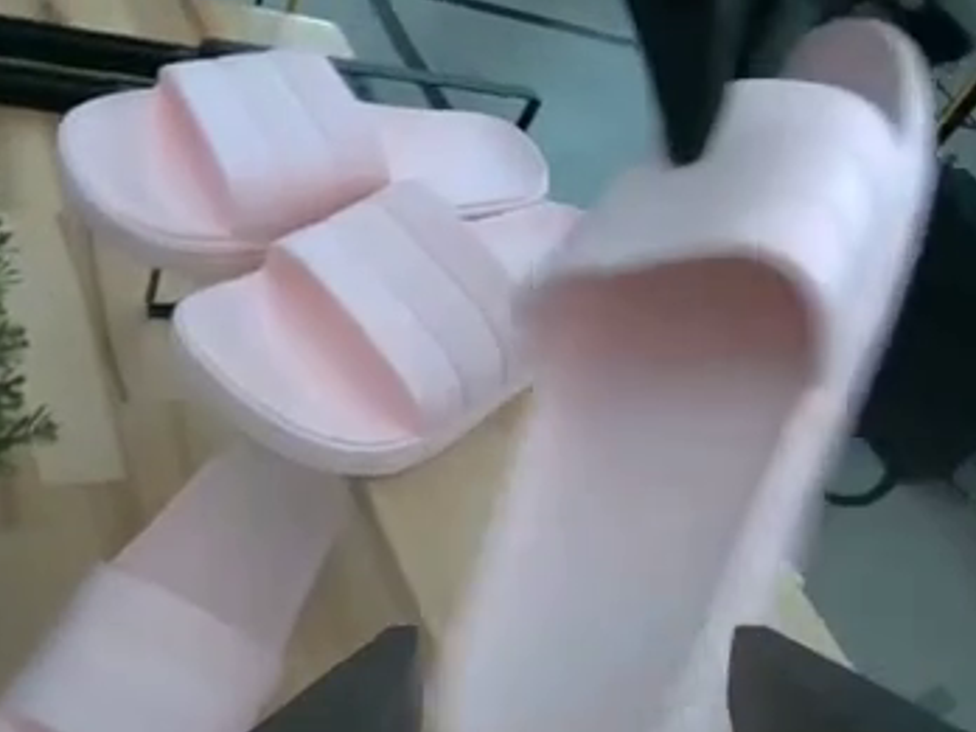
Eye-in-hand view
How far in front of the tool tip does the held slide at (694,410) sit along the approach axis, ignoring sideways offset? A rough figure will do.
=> The held slide at (694,410) is 14 centimeters ahead.
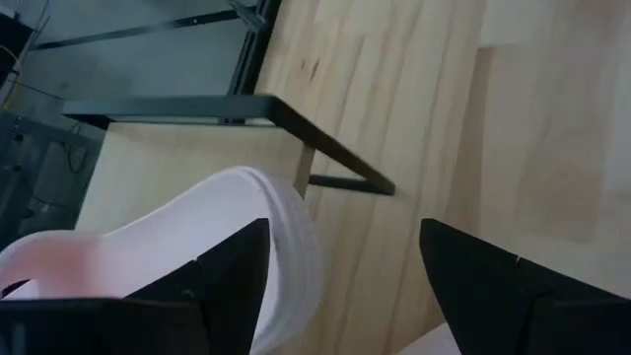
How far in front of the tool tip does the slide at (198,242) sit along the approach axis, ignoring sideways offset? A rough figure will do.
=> The slide at (198,242) is 4 centimeters ahead.
